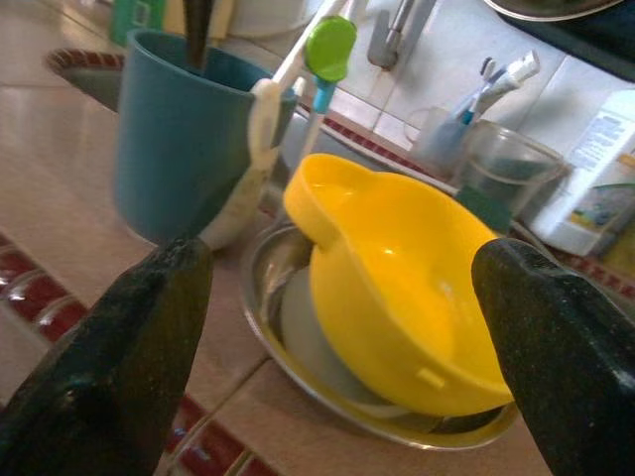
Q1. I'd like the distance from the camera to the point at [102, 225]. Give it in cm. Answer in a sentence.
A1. The estimated depth of the point at [102, 225] from the camera is 21.2 cm.

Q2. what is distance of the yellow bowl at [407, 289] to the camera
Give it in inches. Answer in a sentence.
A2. From the lens, the yellow bowl at [407, 289] is about 8.2 in away.

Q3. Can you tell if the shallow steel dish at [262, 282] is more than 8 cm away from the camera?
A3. yes

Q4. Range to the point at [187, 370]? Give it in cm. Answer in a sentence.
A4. The point at [187, 370] lies at roughly 8.0 cm from the camera.

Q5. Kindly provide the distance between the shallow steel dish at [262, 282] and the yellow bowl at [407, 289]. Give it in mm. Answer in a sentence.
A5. The yellow bowl at [407, 289] lies at a distance from the shallow steel dish at [262, 282] of about 76 mm.

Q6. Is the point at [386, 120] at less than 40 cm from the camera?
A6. no

